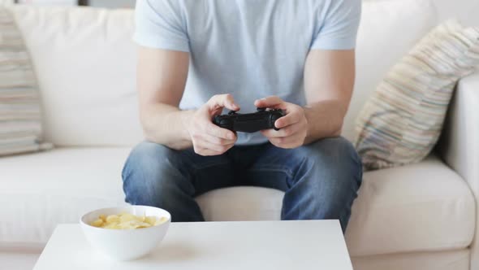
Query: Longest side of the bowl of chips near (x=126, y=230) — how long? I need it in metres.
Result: Roughly 0.16 m.
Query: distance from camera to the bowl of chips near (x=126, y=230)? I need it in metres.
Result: The camera is 1.93 m from the bowl of chips near (x=126, y=230).
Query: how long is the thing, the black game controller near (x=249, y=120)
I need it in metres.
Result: It's 0.15 m long.
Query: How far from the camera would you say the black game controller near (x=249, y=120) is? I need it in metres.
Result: Estimated at 2.15 m.
